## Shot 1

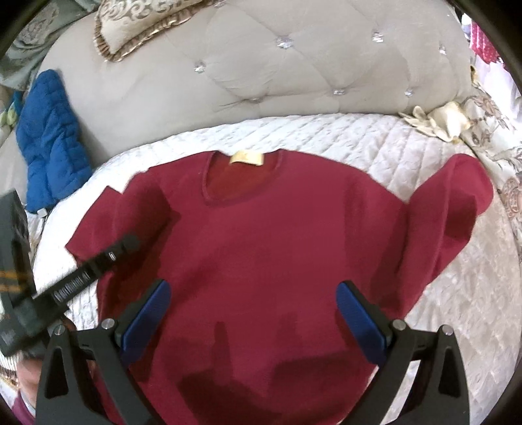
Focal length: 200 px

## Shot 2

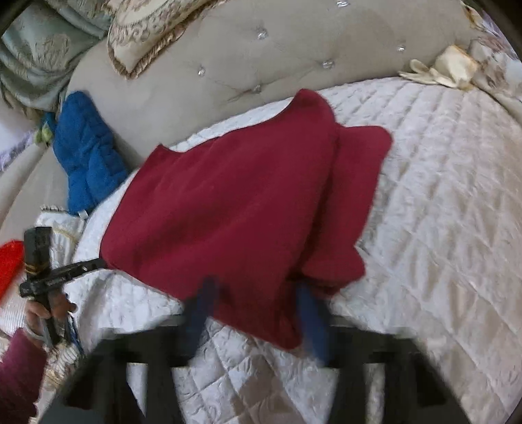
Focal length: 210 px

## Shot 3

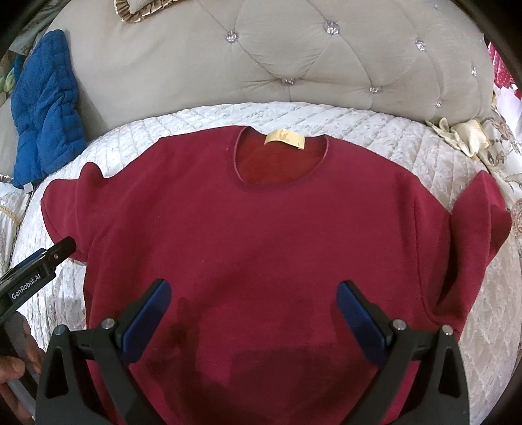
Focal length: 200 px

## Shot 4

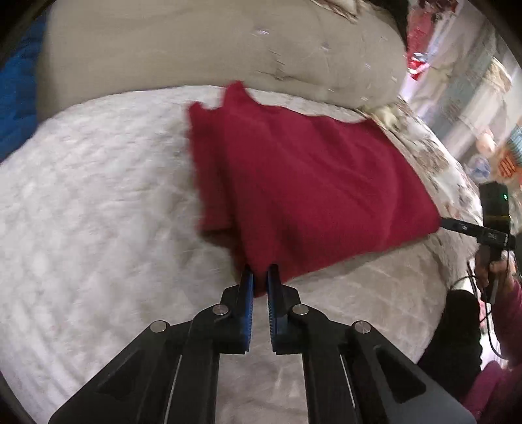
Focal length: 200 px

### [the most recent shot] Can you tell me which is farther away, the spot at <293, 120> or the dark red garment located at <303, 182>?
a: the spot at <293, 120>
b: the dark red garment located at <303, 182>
a

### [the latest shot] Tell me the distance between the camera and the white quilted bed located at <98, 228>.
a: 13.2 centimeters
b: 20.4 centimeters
a

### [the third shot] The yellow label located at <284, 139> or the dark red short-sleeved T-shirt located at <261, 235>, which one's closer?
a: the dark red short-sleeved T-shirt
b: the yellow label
a

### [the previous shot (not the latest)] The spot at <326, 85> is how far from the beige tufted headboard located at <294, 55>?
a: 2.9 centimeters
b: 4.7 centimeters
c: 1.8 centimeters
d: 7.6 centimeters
d

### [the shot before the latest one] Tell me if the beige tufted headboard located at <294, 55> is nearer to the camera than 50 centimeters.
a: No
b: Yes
b

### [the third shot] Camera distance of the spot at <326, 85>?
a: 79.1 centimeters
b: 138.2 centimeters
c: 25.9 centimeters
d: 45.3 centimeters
c

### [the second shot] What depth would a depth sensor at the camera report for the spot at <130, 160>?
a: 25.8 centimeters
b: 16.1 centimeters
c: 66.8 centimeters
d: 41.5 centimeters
c

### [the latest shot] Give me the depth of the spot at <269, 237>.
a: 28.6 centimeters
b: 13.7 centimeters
b

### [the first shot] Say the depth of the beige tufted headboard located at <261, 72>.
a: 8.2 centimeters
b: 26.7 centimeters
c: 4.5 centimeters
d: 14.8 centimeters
b

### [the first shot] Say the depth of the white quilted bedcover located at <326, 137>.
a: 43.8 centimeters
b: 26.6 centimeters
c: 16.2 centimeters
b

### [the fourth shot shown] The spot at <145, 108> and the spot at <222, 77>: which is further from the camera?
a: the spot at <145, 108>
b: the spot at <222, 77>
b

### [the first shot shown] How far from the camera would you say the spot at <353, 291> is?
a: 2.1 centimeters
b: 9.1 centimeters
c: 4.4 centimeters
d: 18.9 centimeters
b

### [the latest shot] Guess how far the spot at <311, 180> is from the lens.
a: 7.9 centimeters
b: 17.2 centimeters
b

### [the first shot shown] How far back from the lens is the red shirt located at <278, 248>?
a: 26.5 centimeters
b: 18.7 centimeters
b

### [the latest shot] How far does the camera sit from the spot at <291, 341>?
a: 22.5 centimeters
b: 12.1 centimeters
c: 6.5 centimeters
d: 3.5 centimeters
c

